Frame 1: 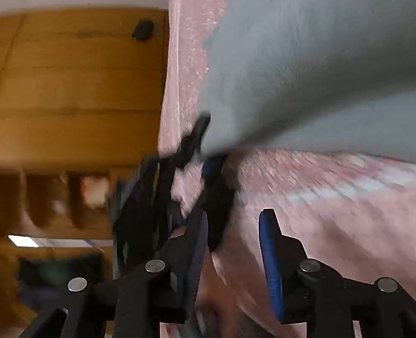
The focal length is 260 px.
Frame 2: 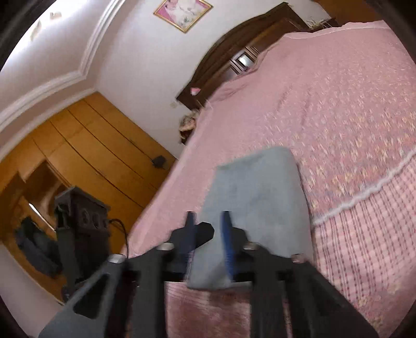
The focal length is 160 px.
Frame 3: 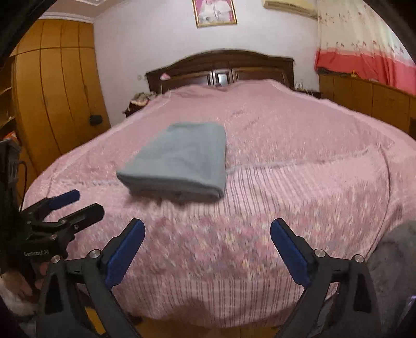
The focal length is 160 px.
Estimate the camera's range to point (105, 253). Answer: 6.8 centimetres.
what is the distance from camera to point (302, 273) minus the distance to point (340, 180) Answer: Looks like -16.0 centimetres.
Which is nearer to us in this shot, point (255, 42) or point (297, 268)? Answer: Point (297, 268) sits closer.
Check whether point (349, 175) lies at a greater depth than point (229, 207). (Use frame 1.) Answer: no
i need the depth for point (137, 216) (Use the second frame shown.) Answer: Its depth is about 199.8 centimetres.
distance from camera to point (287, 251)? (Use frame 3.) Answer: About 8.3 centimetres.
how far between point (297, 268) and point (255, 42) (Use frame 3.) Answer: Approximately 284.2 centimetres.
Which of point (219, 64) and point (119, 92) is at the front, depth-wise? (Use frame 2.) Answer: The nearer one is point (219, 64).
